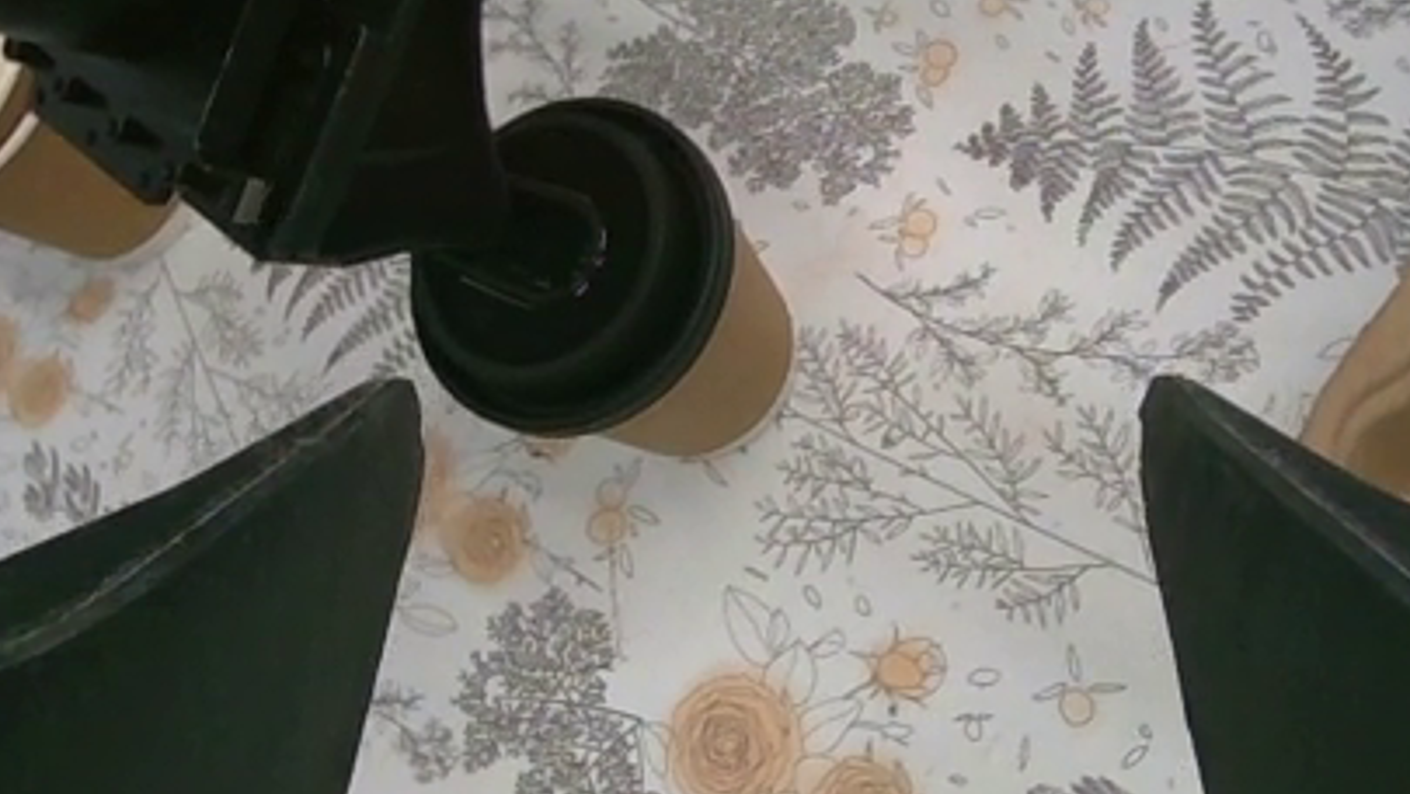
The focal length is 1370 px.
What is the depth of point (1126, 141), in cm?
41.8
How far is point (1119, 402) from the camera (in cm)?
38.8
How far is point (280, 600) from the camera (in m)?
0.11
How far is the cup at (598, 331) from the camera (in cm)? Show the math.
Actual size ≈ 8.0 cm
Opposite edges: (533, 433), (709, 162)
Apparent size = sqrt((709 - 533)^2 + (433 - 162)^2) = 323 px
Depth = focal length * actual size / apparent size = 1370 * 8.0 / 323 = 33.9 cm
